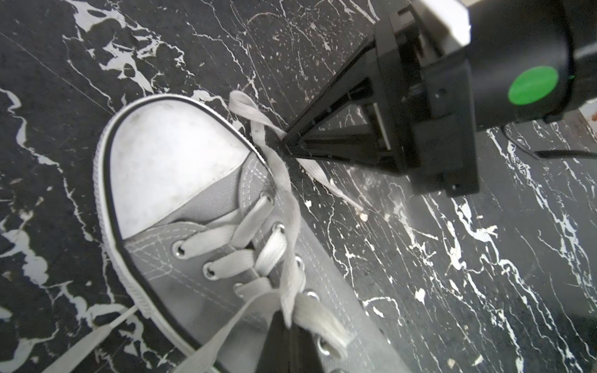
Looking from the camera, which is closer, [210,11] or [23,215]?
[23,215]

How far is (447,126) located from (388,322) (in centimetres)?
13.6

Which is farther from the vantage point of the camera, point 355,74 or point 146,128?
point 355,74

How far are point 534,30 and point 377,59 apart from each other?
59mm

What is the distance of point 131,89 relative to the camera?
0.148m

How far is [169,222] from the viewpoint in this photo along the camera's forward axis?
10.4 cm

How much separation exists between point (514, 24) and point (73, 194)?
0.216 m

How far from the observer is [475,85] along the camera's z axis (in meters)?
0.107

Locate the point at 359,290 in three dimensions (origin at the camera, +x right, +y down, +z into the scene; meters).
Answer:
(0.043, 0.070, 0.174)

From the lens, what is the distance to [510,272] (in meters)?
0.243

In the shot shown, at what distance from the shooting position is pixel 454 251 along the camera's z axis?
22.1 centimetres

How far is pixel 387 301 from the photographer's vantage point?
0.592 ft

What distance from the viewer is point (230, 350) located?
10.8 cm

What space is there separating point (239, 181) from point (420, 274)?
0.168 metres

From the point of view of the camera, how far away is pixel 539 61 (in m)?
0.100

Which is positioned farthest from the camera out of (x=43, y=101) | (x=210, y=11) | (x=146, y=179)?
(x=210, y=11)

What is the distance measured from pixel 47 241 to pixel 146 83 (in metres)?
0.099

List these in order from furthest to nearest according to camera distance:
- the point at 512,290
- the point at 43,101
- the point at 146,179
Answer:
the point at 512,290, the point at 43,101, the point at 146,179

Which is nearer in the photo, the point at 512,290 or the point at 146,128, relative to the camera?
the point at 146,128

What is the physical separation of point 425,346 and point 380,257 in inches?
2.73

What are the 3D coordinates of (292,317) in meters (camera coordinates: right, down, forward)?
(-0.002, 0.044, 0.087)

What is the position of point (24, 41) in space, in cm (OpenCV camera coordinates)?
(-15.6, -7.7, 13.2)

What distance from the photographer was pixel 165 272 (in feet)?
0.339
